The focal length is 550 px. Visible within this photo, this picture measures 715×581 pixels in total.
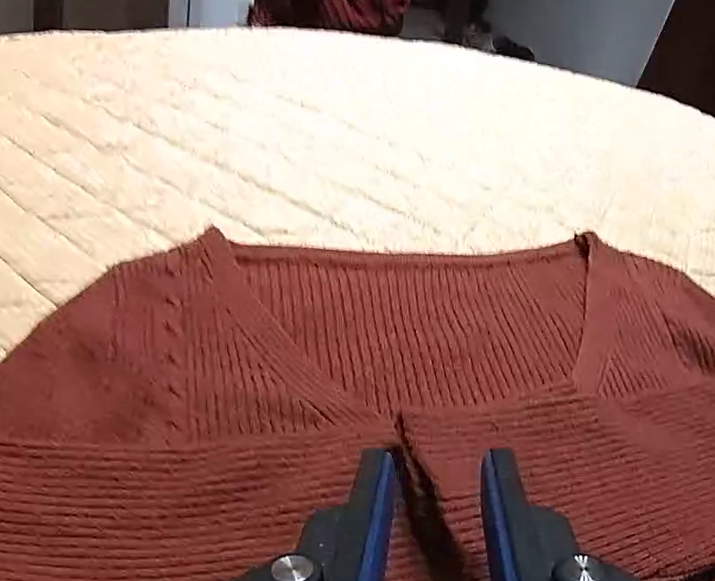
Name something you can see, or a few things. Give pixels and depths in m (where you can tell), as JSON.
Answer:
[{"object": "rust-red ribbed V-neck sweater", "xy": [281, 492], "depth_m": 0.151}, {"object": "cream quilted table", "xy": [174, 154], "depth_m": 0.286}, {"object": "sleeve", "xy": [467, 488]}]

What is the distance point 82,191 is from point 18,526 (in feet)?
0.588

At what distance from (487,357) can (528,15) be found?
2919mm

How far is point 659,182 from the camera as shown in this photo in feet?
1.201

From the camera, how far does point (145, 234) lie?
0.784ft

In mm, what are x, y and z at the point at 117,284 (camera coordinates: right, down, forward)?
(-92, -3, 195)

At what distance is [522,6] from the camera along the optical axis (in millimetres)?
2577

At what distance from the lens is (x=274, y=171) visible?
0.944 feet

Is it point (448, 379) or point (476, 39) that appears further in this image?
point (476, 39)

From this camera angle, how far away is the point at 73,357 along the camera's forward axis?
0.173 metres

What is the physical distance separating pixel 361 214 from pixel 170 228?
3.71 inches

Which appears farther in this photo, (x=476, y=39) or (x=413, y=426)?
(x=476, y=39)

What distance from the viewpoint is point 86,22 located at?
0.804m

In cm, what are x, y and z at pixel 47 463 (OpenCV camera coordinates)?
(-9.5, 4.9, 14.0)

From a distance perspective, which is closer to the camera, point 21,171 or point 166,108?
point 21,171

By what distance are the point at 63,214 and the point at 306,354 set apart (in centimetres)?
14.6

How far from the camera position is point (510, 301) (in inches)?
9.37

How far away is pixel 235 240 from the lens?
24.4 cm
